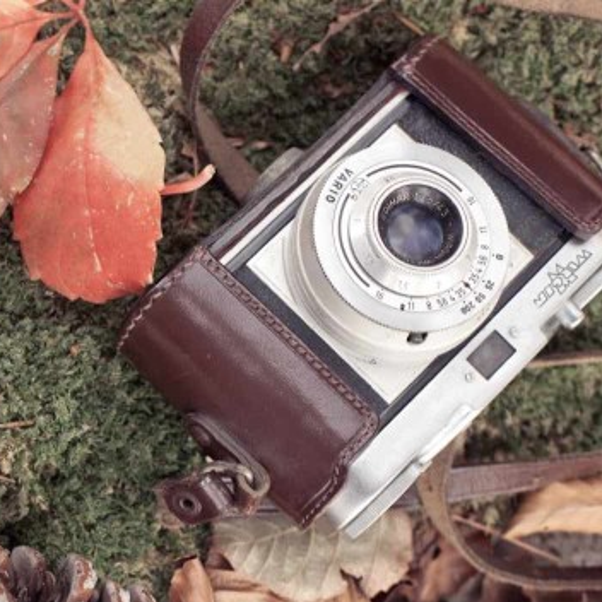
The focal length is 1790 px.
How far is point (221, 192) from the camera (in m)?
0.553
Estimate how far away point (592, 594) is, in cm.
58.5
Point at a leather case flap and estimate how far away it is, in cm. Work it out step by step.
Position in the image: (247, 385)
Edges: (154, 289), (342, 478)
Span in pixels = sqrt((342 - 154)^2 + (478 - 289)^2) = 267 px
Physical span: about 7.4 cm
Distance from the camera = focal length * physical span / span in pixels = 1790 * 7.4 / 267 = 49.6 cm
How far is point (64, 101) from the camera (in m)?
0.513
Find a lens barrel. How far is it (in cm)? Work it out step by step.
Position in the image: (399, 250)
Edges: (295, 289), (503, 211)
Span in pixels = sqrt((503 - 295)^2 + (289 - 211)^2) = 222 px
Physical span: about 6.1 cm
Distance from the camera = focal length * physical span / span in pixels = 1790 * 6.1 / 222 = 49.2 cm
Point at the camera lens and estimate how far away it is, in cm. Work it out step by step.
Position in the image: (419, 226)
Edges: (385, 199), (455, 252)
Span in pixels = sqrt((455 - 385)^2 + (252 - 199)^2) = 88 px
Physical span: about 2.4 cm
Distance from the camera = focal length * physical span / span in pixels = 1790 * 2.4 / 88 = 48.8 cm
